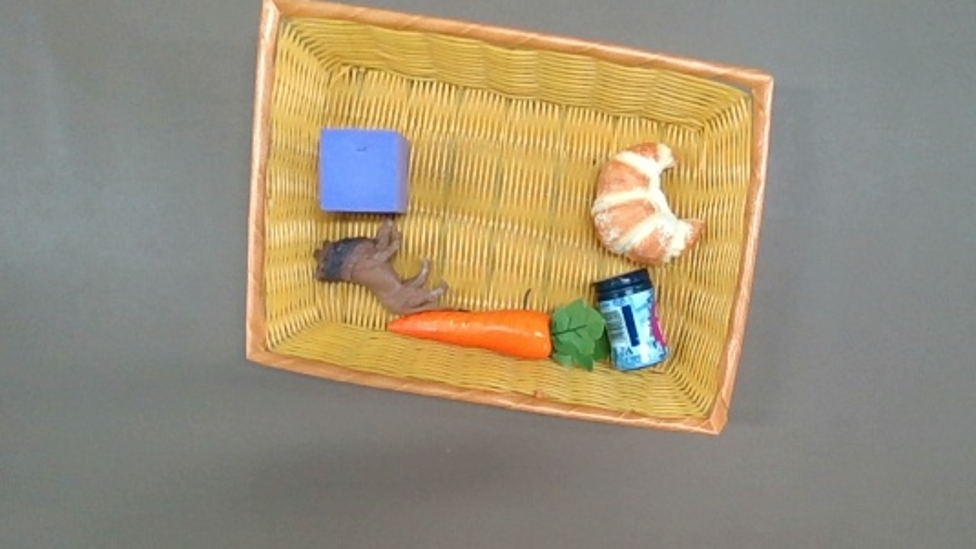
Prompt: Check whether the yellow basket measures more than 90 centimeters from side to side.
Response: no

